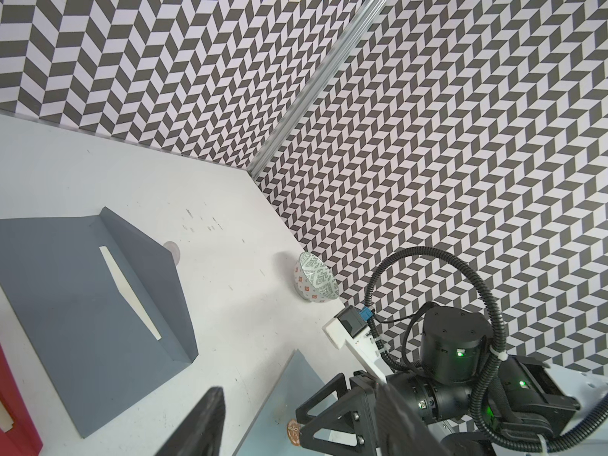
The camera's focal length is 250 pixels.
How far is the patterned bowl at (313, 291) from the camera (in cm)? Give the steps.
Real span ≈ 10.7 cm
Edge pixels: (300, 255), (324, 301)
Span in pixels = √((324 - 300)² + (301 - 255)²) = 52 px
Depth = focal length · real span / span in pixels = 250 · 10.7 / 52 = 51.4 cm
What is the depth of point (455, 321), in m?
0.269
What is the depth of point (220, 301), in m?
0.402
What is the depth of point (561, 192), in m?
0.514
